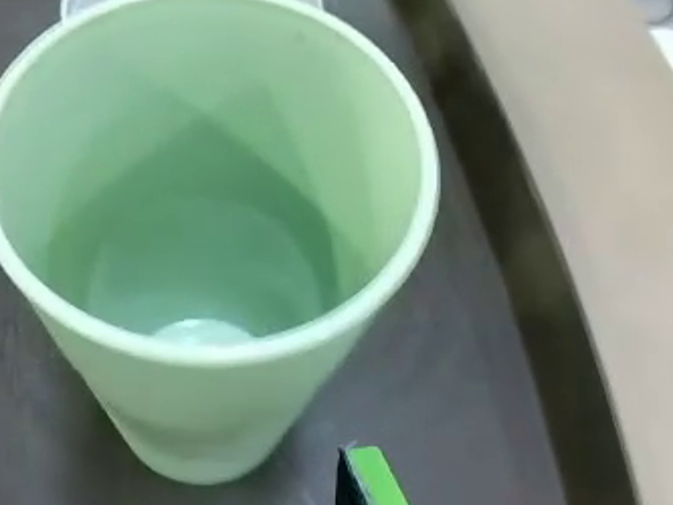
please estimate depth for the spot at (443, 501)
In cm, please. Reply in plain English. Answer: Along the camera's viewing axis, the spot at (443, 501) is 27.0 centimeters out.
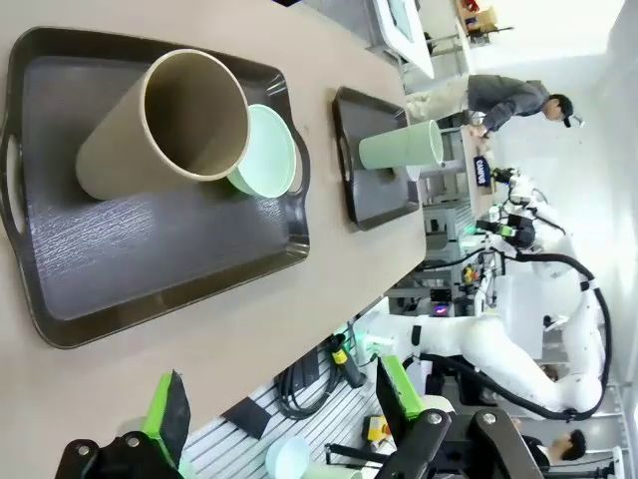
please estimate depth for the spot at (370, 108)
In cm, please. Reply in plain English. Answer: Along the camera's viewing axis, the spot at (370, 108) is 79.9 centimeters out.
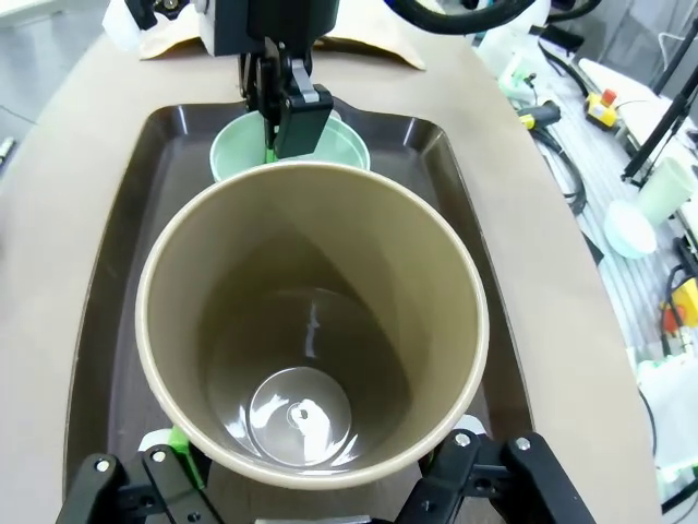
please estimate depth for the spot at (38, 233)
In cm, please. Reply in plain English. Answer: Along the camera's viewing axis, the spot at (38, 233) is 26.6 centimeters out.
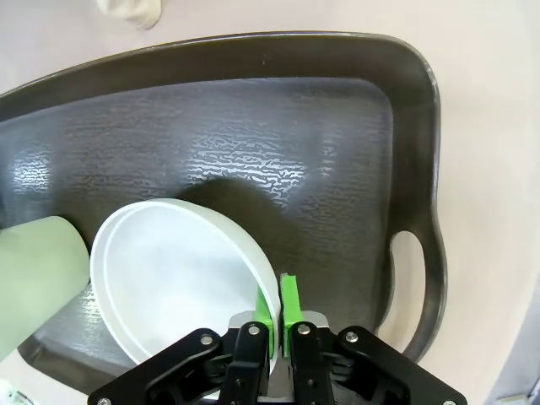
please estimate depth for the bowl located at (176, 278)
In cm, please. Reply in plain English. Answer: Along the camera's viewing axis, the bowl located at (176, 278) is 17.6 centimeters out.
